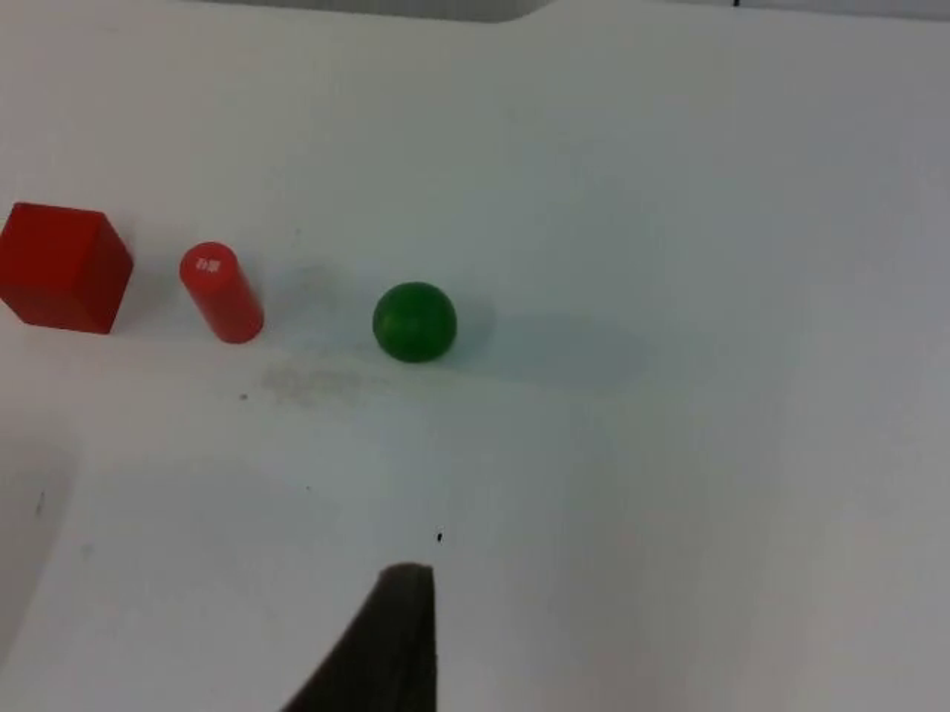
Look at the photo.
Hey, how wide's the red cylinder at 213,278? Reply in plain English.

The width of the red cylinder at 213,278 is 2.7 centimetres.

